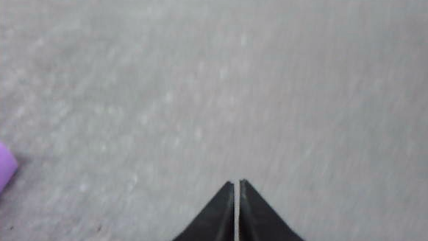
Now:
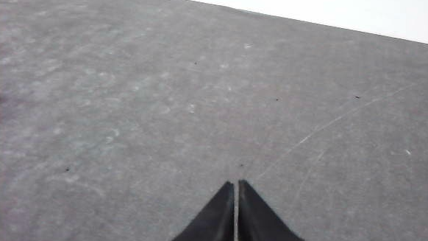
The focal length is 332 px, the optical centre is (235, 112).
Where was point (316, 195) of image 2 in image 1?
[325, 214]
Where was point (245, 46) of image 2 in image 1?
[242, 39]
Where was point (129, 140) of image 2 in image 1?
[148, 184]
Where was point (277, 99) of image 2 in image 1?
[280, 104]
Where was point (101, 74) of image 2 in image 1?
[109, 110]
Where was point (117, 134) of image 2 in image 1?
[136, 179]
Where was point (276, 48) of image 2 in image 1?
[274, 35]
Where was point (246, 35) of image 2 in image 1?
[241, 24]
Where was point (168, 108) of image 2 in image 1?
[178, 138]
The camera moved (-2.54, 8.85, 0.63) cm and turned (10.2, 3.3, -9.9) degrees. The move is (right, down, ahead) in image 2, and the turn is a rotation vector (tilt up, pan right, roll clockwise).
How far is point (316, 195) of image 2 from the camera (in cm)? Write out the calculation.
In image 1: (325, 214)
Lens distortion: small
Corrected for the turn = (325, 214) rotated by (-10.2, -3.3, 9.9) degrees = (286, 295)
Parallax in y = 295 − 195 = 100 px
Pixels from centre = 295 − 112 = 183 px
Depth = (focal length × move down − pixels from centre × move ahead) / parallax = (332 × 8.85 − 183 × 0.63) / 100 = (2938.2 − 115.29) / 100 = 2822.91 / 100 = 28.2 cm
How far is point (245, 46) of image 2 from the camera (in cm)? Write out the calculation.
In image 1: (242, 39)
Lens distortion: small
Corrected for the turn = (242, 39) rotated by (-10.2, -3.3, 9.9) degrees = (230, 100)
Parallax in y = 100 − 46 = 54 px
Pixels from centre = 100 − 112 = -12 px
Depth = (focal length × move down − pixels from centre × move ahead) / parallax = (332 × 8.85 − (-12) × 0.63) / 54 = (2938.2 − (-7.56)) / 54 = 2945.76 / 54 = 54.6 cm
